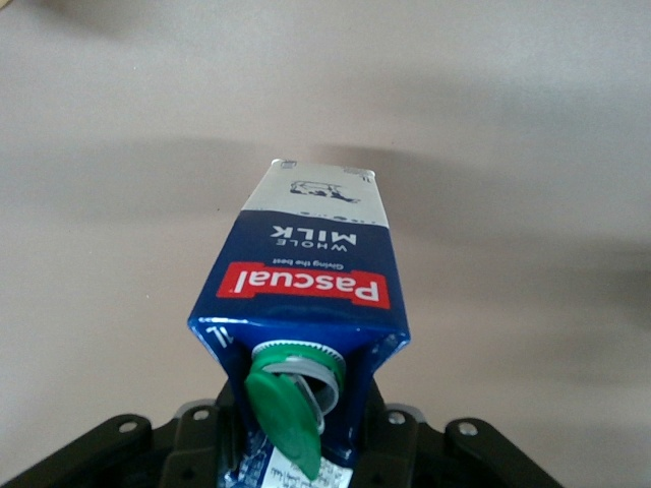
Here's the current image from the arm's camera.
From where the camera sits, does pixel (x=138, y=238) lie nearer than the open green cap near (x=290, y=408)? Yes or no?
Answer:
no
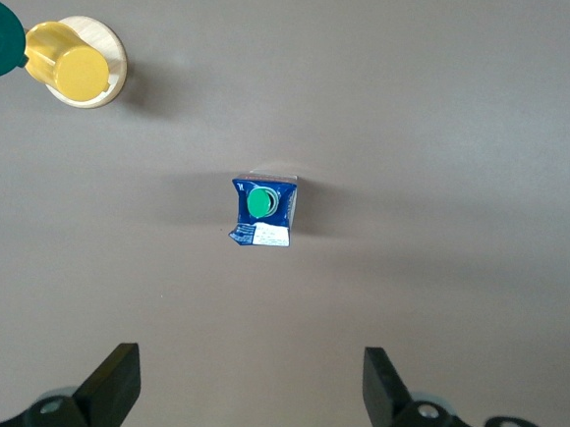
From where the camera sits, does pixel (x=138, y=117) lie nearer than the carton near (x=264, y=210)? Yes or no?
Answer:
no
